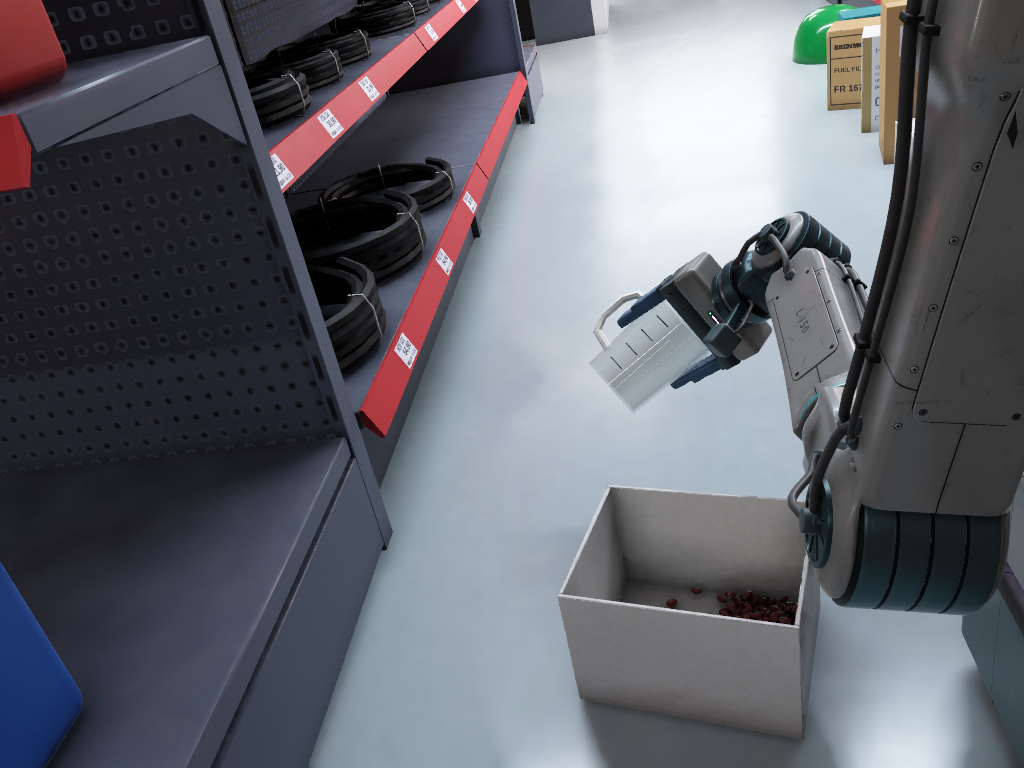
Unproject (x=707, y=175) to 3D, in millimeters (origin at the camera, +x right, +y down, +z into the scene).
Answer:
(458, -488, 2059)

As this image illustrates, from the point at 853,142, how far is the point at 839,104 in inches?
11.76

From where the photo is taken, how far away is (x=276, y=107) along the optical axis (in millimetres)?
1137

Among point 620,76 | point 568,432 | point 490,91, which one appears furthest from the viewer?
point 620,76

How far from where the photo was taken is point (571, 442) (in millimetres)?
1197

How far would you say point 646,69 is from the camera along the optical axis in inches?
127.17

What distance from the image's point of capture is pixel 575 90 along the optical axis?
10.329 ft

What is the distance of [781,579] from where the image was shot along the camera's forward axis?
860mm

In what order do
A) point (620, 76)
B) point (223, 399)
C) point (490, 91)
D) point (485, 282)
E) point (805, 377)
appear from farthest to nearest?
point (620, 76) → point (490, 91) → point (485, 282) → point (223, 399) → point (805, 377)

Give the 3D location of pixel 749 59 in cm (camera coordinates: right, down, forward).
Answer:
(82.4, -112.5, 304.8)

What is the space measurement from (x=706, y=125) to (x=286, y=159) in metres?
1.66

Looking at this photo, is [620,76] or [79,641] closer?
[79,641]

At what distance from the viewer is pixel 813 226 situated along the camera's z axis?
0.79 meters

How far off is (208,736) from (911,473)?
520 millimetres

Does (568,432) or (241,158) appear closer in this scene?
(241,158)

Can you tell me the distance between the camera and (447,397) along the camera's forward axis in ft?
4.50

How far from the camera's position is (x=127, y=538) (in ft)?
2.92

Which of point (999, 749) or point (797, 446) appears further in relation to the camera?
point (797, 446)

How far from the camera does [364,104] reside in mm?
1346

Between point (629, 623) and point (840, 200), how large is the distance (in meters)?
1.30

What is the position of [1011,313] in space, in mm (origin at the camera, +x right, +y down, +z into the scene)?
(233, -33, 411)

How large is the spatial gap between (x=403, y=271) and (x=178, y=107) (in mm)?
700

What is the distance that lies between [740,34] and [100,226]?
3141 millimetres
